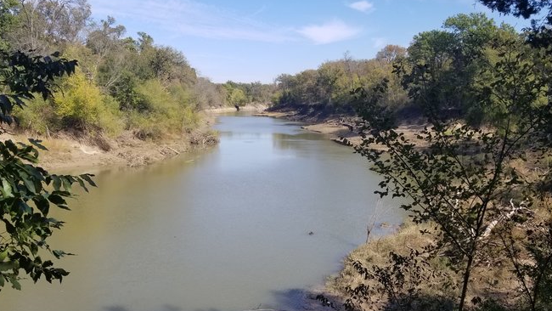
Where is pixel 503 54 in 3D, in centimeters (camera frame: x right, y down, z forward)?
(186, -83, 381)

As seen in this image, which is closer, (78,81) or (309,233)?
(309,233)

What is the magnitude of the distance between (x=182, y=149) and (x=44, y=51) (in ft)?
32.6

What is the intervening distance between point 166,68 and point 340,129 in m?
19.3

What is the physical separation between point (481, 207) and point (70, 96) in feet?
77.2

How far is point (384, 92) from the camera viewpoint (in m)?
4.01

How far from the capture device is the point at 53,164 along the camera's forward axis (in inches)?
847

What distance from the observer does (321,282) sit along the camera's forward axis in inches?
385

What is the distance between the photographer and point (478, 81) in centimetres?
463

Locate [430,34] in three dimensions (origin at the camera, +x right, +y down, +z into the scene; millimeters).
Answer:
(15448, -12129, 46382)

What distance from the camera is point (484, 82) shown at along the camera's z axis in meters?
5.13

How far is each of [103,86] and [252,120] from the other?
41092 mm

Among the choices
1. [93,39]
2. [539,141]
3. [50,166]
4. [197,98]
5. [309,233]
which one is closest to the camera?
[539,141]

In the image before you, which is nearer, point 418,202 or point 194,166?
point 418,202

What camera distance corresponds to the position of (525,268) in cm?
390

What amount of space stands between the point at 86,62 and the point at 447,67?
2807 centimetres

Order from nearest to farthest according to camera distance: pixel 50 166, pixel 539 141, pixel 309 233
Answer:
pixel 539 141 < pixel 309 233 < pixel 50 166

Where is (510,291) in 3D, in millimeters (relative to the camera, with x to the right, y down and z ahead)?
(4321, 2513, 8419)

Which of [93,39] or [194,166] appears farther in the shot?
[93,39]

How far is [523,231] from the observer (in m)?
10.3

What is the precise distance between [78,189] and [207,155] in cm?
1145

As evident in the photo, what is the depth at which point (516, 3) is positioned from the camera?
14.5ft

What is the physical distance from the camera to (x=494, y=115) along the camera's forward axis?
4.31m
